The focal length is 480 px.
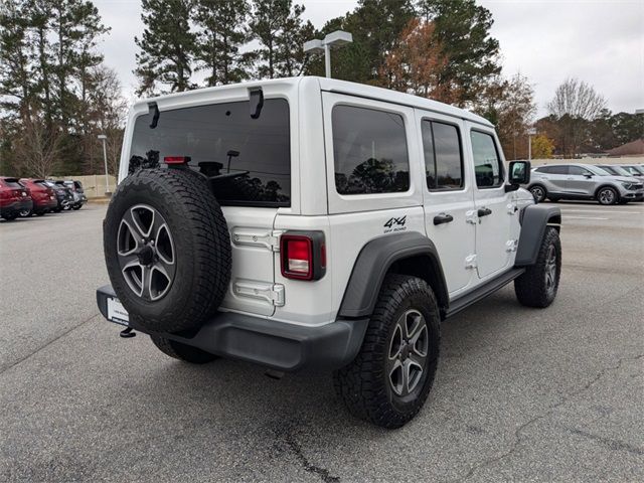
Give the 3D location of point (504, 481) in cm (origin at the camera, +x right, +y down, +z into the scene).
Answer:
(88, 116, 232)

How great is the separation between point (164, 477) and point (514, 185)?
3790 millimetres

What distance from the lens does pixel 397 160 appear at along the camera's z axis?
9.95 feet

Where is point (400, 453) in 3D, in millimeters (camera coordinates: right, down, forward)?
(423, 1135, 2576)

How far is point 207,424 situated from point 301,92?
2.02 meters

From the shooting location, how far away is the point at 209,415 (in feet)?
9.93

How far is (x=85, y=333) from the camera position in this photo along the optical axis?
15.4ft

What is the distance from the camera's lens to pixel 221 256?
248 centimetres

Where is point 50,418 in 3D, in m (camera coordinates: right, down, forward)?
(-1.71, 1.11, 3.03)

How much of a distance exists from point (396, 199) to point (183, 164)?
50.2 inches

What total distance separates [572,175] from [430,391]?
59.8ft

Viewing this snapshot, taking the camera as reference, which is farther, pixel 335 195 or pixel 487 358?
pixel 487 358

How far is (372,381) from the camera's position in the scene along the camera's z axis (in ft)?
8.48

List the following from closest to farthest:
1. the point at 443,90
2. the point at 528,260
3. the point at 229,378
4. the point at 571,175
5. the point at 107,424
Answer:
1. the point at 107,424
2. the point at 229,378
3. the point at 528,260
4. the point at 571,175
5. the point at 443,90

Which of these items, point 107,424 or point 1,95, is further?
point 1,95

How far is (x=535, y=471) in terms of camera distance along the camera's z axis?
2396 mm

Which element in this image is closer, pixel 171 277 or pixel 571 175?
pixel 171 277

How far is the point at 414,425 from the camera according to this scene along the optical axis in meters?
2.86

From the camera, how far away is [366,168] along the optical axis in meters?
2.79

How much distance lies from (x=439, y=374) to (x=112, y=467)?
7.30ft

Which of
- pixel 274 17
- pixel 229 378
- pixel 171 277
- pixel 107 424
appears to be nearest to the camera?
pixel 171 277

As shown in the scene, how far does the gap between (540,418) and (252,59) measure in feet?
129

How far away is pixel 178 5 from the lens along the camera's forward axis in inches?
1483
